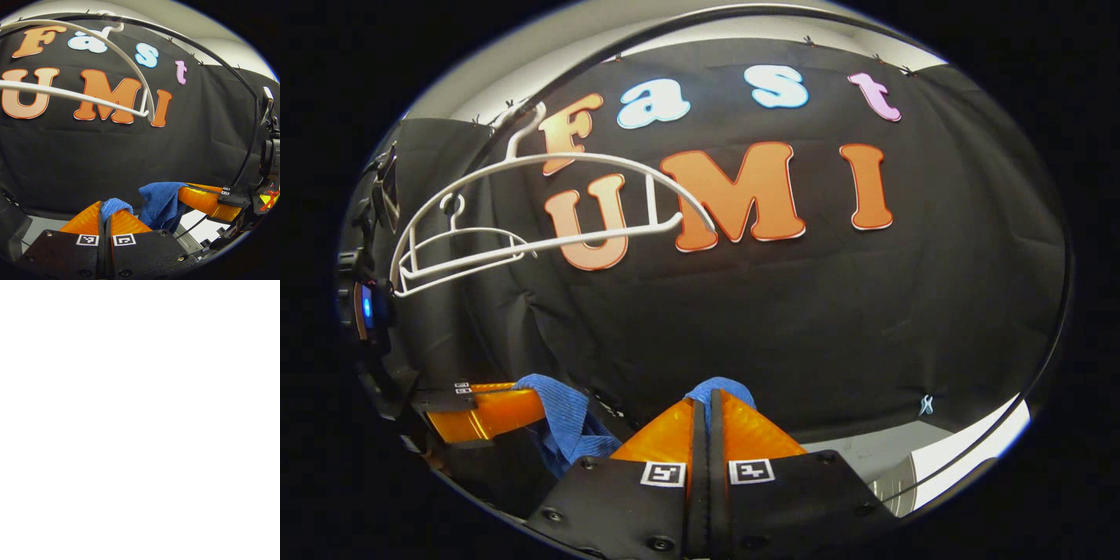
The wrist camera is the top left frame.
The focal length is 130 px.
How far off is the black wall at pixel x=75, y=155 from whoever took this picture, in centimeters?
62.1 cm
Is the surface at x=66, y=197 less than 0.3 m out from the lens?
Nope
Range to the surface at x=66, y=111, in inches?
21.0 in
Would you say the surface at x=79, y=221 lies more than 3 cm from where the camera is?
Yep
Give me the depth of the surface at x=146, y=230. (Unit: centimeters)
7.2 cm
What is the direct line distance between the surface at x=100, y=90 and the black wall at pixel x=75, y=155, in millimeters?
438 mm
